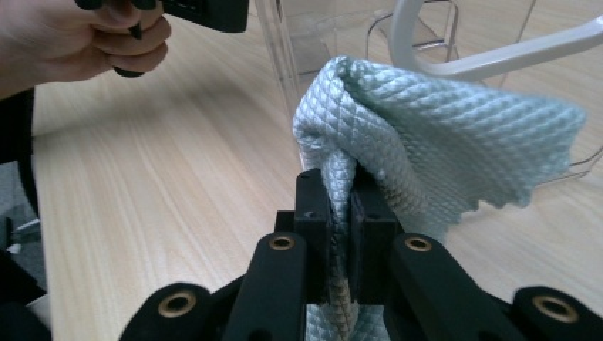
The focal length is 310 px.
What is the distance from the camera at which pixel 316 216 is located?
75mm

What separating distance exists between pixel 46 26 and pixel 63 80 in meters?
0.05

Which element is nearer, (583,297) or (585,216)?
(583,297)

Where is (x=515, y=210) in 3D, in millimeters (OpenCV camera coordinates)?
(115, 22, 165)

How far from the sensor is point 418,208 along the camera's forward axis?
10.4 centimetres

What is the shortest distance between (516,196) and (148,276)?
0.597 feet

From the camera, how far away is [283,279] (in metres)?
0.06

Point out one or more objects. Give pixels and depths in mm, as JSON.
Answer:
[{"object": "pale blue cloth", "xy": [425, 134], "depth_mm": 88}]

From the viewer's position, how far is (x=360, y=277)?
74mm

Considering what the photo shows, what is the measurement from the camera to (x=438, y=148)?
9.0cm

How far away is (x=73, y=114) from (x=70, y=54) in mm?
108

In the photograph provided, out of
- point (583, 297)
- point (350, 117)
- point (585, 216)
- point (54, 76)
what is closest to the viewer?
point (350, 117)

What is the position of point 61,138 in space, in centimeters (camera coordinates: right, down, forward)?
(-21.8, -2.9, 27.9)

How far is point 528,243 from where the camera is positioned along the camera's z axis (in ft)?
0.50

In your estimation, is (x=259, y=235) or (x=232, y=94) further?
(x=232, y=94)

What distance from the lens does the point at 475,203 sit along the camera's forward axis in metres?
0.10

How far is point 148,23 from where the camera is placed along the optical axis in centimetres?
20.9

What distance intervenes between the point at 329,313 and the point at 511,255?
0.12 metres
